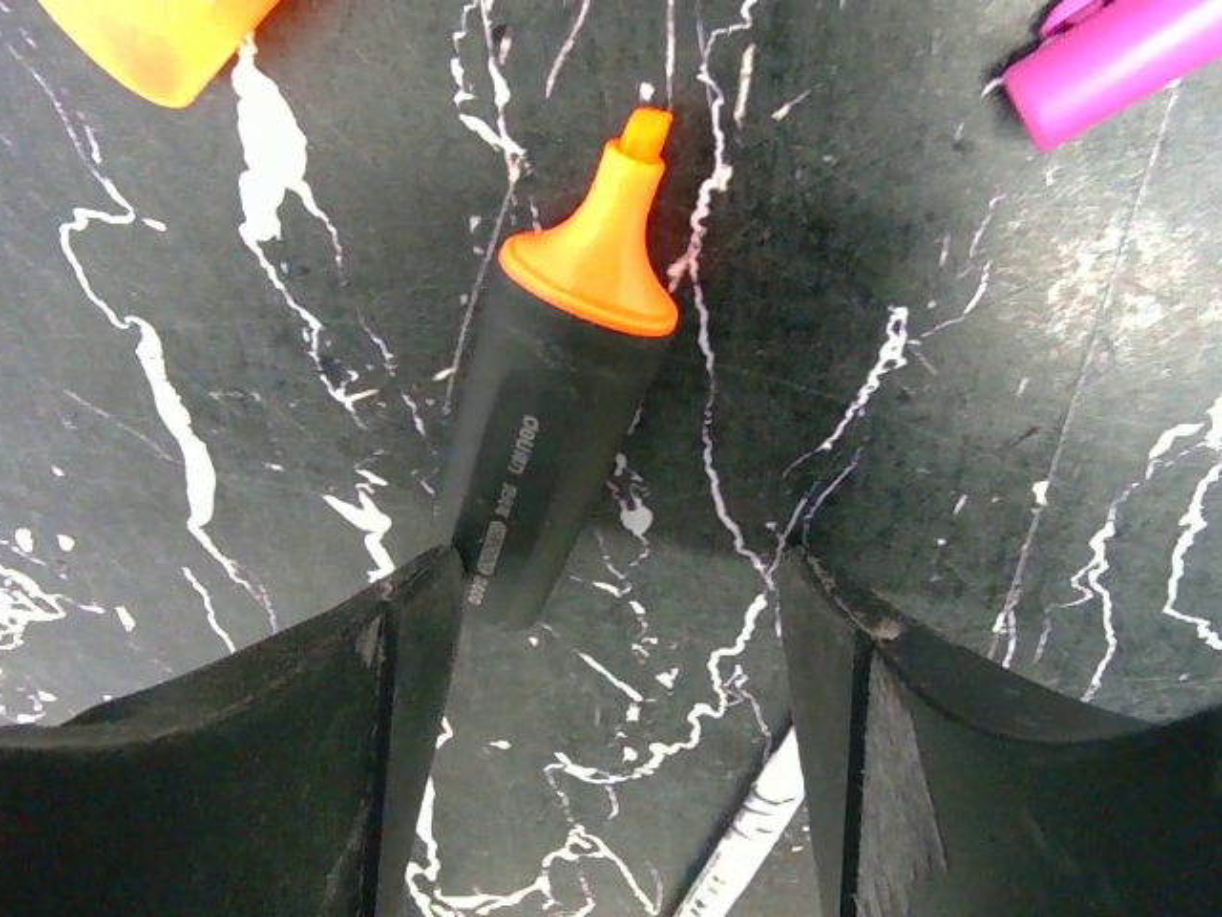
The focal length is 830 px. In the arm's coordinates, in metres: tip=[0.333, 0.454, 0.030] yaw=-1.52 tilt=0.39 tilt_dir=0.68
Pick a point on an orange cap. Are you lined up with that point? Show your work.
Orange cap: pixel (577, 262)
Going straight down, the gripper lands at: (628, 538)
Error right in the picture ≈ -0.001 m
Error up in the picture ≈ 0.058 m
Picture right, in the arm's axes = (cos(yaw), sin(yaw)) = (cos(-1.52), sin(-1.52)) = (0.051, -0.999)
Picture up, in the arm's axes = (-sin(yaw), cos(yaw)) = (0.999, 0.051)
Move = error right * picture right + error up * picture up = -0.001 * (0.051, -0.999) + 0.058 * (0.999, 0.051) = (0.058, 0.004) m
Goal = tip + move = (0.333, 0.454) + (0.058, 0.004) = (0.391, 0.458) m
Length of the move = sqrt(0.058^2 + 0.004^2) = 0.058 m
Lined up (within 0.02 m)? 0.058 >= 0.02, so no
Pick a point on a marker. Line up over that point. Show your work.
Marker: pixel (577, 319)
Going straight down, the gripper lands at: (628, 538)
Error right in the picture ≈ -0.001 m
Error up in the picture ≈ 0.050 m
Picture right, in the arm's axes = (cos(yaw), sin(yaw)) = (cos(-1.52), sin(-1.52)) = (0.051, -0.999)
Picture up, in the arm's axes = (-sin(yaw), cos(yaw)) = (0.999, 0.051)
Move = error right * picture right + error up * picture up = -0.001 * (0.051, -0.999) + 0.050 * (0.999, 0.051) = (0.050, 0.004) m
Goal = tip + move = (0.333, 0.454) + (0.050, 0.004) = (0.383, 0.458) m
Length of the move = sqrt(0.050^2 + 0.004^2) = 0.050 m
Lined up already (within 0.02 m)? 0.050 >= 0.02, so no
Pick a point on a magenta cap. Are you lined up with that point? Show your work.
Magenta cap: pixel (1121, 46)
Going straight down, the gripper lands at: (628, 538)
Error right in the picture ≈ 0.060 m
Error up in the picture ≈ 0.085 m
Picture right, in the arm's axes = (cos(yaw), sin(yaw)) = (cos(-1.52), sin(-1.52)) = (0.051, -0.999)
Picture up, in the arm's axes = (-sin(yaw), cos(yaw)) = (0.999, 0.051)
Move = error right * picture right + error up * picture up = 0.060 * (0.051, -0.999) + 0.085 * (0.999, 0.051) = (0.088, -0.056) m
Goal = tip + move = (0.333, 0.454) + (0.088, -0.056) = (0.421, 0.398) m
Length of the move = sqrt(0.088^2 + (-0.056)^2) = 0.104 m
Lined up (within 0.02 m)? 0.104 >= 0.02, so no
